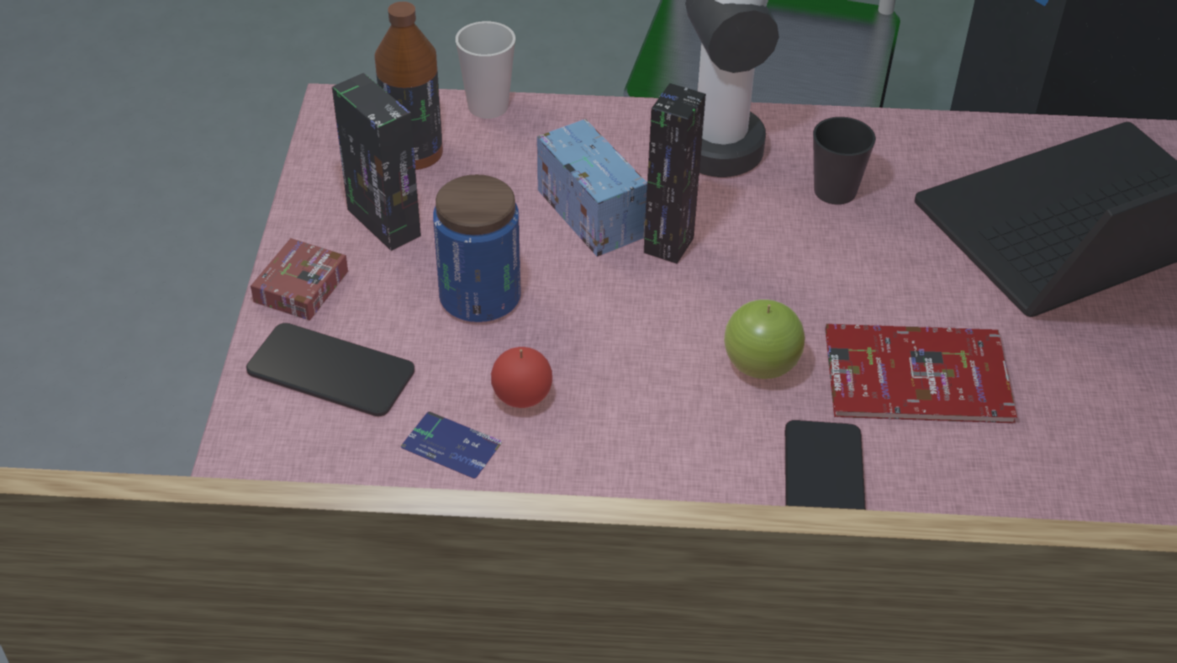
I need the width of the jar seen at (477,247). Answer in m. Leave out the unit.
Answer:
0.08
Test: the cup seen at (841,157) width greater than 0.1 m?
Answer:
no
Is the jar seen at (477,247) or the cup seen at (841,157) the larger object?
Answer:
jar
